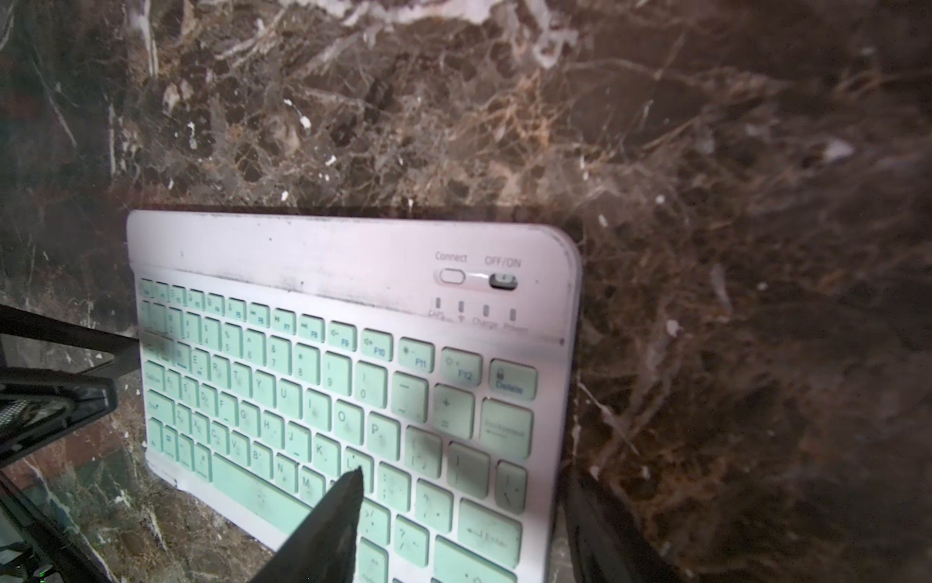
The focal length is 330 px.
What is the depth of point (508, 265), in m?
0.09
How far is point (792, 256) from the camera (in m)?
0.07
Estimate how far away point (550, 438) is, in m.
0.09
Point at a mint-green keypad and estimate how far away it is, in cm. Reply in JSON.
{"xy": [370, 391], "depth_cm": 11.4}
